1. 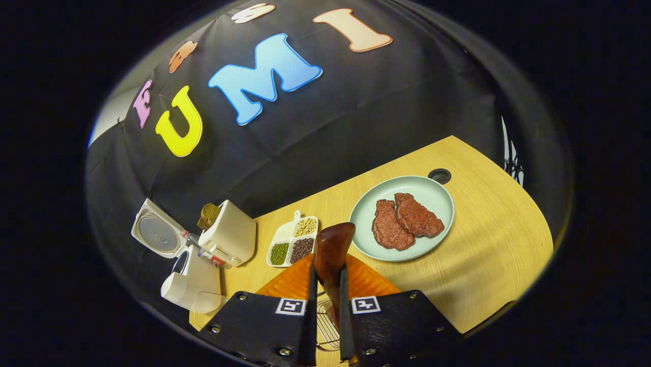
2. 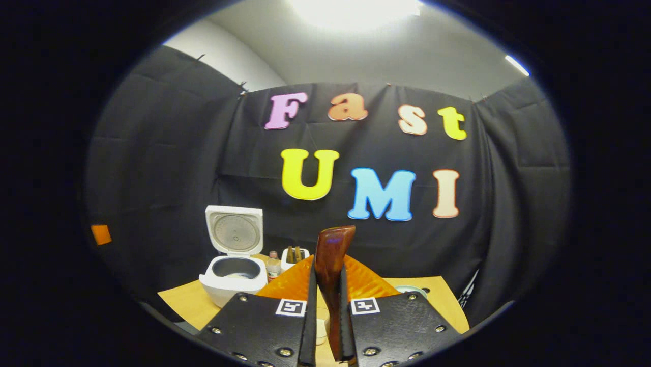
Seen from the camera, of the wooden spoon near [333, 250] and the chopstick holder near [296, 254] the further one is the chopstick holder.
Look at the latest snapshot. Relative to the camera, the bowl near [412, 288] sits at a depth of 55.7 centimetres.
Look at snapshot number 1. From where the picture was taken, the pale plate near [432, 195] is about 29.6 centimetres away.
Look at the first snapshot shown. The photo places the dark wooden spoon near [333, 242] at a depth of 9.1 centimetres.
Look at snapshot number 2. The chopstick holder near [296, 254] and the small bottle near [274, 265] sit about 11.6 centimetres from each other.
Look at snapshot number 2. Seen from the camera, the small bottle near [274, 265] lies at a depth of 57.6 centimetres.
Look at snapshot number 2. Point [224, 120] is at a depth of 91.8 centimetres.
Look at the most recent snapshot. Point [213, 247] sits 80.2 centimetres from the camera.
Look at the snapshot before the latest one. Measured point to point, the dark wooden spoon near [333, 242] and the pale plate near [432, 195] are 30.1 centimetres apart.
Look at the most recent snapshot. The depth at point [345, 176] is 86.2 centimetres.
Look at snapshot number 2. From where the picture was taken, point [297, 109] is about 93.2 centimetres away.
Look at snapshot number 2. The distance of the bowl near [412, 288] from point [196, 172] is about 145.0 centimetres.
